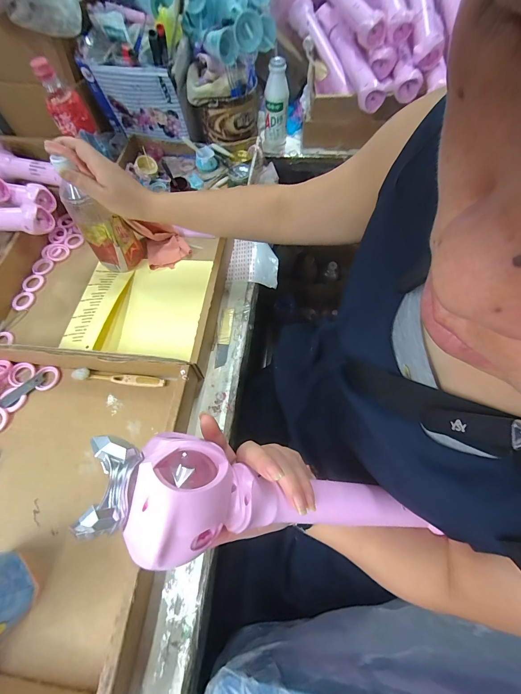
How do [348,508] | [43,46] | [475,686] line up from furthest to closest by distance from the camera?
[43,46], [475,686], [348,508]

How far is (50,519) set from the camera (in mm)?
363

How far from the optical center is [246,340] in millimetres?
473

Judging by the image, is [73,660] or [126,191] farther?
[126,191]

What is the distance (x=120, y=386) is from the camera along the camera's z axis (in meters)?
0.433

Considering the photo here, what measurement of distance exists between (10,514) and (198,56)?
80.0 centimetres

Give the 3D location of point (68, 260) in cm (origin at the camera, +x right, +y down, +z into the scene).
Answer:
(-35.3, -16.0, 54.6)

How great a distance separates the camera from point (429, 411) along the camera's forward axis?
9.16 inches

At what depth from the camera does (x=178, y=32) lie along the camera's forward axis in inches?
20.68

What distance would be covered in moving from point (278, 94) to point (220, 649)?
966 millimetres

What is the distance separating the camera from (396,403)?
263 mm

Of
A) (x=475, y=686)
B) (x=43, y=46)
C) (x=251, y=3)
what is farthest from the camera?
(x=251, y=3)

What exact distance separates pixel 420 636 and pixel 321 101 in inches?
35.71

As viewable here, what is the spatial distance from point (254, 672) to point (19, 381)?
475mm

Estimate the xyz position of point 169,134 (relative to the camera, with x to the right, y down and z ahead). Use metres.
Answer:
(-0.194, -0.455, 0.633)

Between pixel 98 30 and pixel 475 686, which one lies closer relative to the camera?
pixel 475 686

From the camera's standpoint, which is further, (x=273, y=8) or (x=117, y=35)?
(x=273, y=8)

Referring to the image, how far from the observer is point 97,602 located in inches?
12.78

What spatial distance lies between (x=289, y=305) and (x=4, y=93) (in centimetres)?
87.5

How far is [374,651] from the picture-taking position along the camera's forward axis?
359 mm

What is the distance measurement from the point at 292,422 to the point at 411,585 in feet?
0.761

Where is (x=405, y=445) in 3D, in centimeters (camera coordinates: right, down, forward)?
(12.3, 8.3, 25.1)

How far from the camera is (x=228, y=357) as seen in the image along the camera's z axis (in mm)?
458
